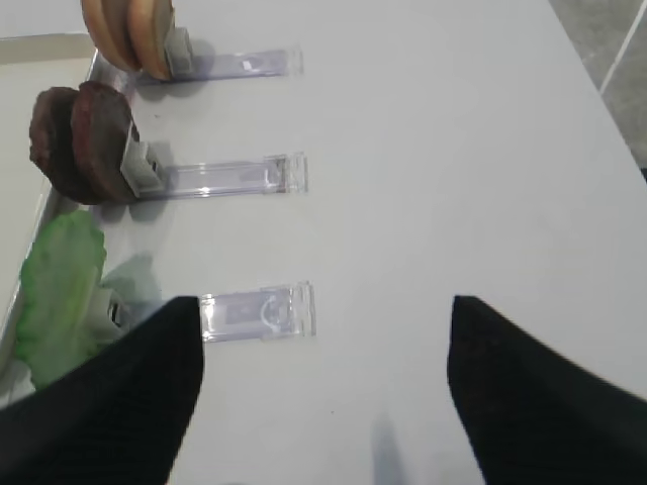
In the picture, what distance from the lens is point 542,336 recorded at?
1.076 feet

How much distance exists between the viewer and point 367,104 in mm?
460

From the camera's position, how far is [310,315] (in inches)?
13.55

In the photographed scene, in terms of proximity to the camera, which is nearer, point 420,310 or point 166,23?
point 420,310

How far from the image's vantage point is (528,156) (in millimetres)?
415

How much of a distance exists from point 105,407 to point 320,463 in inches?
9.77

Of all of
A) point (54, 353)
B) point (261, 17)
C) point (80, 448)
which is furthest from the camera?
point (261, 17)

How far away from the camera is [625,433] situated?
0.063 m

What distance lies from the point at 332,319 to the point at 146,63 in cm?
28.7

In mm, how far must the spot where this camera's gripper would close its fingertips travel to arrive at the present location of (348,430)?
204

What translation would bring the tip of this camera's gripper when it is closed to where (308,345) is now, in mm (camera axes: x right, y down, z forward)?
(-11, 55, 210)

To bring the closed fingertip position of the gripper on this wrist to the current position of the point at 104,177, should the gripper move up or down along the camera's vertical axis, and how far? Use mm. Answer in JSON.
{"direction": "up", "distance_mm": 60}

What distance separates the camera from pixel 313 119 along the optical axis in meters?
0.453

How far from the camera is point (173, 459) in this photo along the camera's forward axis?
105 millimetres

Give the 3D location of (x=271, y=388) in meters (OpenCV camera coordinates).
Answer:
(-0.035, 0.104, 0.318)

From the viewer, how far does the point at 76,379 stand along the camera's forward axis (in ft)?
0.264

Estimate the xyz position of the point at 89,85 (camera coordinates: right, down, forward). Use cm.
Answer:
(-16.7, -9.9, 35.0)

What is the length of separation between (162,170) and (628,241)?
0.367 m

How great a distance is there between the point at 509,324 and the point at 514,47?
467mm

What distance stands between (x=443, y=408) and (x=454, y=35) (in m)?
0.376

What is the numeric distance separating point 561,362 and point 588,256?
310mm

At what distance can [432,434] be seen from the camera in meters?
0.297

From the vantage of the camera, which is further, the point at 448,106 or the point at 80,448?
the point at 448,106

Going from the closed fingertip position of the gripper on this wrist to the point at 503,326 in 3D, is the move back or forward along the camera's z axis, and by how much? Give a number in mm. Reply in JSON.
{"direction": "back", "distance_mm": 22}

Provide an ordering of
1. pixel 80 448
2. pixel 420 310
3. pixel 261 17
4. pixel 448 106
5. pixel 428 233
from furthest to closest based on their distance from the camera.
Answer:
pixel 261 17 → pixel 448 106 → pixel 428 233 → pixel 420 310 → pixel 80 448

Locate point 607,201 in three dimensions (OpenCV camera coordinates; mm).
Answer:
(218, -20, 386)
